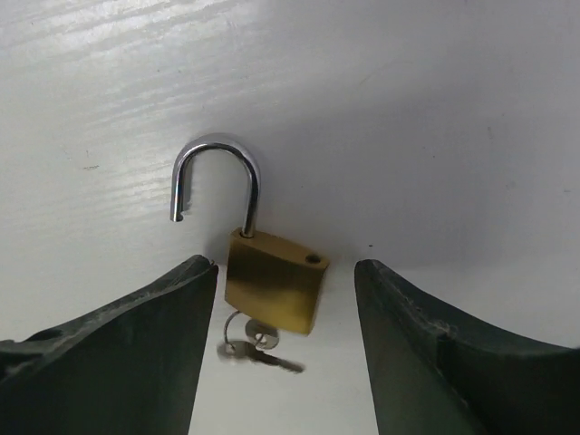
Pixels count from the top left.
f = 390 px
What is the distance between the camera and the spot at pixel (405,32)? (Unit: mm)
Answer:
116 millimetres.
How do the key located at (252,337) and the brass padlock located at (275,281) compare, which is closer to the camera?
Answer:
The brass padlock.
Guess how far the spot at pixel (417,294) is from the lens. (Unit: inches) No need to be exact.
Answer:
4 inches.
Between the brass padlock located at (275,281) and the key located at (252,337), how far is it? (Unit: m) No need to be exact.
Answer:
0.04 metres.
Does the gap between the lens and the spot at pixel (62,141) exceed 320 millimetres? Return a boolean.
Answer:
False
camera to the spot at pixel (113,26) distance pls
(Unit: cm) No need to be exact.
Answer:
12 centimetres.
